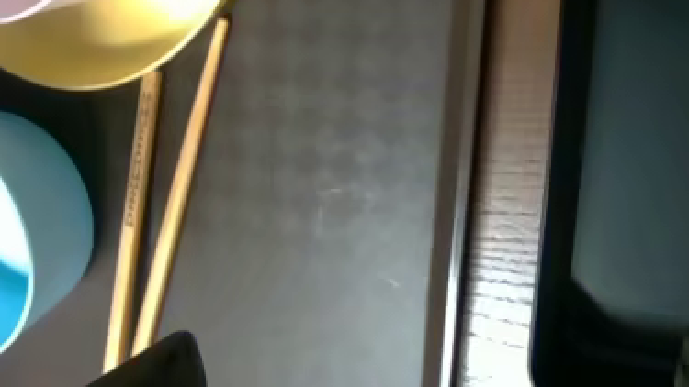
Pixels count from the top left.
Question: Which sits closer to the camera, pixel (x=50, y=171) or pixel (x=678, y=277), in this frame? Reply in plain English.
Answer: Pixel (x=678, y=277) is closer to the camera.

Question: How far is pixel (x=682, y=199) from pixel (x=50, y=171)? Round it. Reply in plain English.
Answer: My estimate is 0.26 m.

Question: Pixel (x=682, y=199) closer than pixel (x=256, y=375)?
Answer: Yes

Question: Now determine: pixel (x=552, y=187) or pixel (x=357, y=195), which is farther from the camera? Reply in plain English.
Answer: Pixel (x=357, y=195) is more distant.

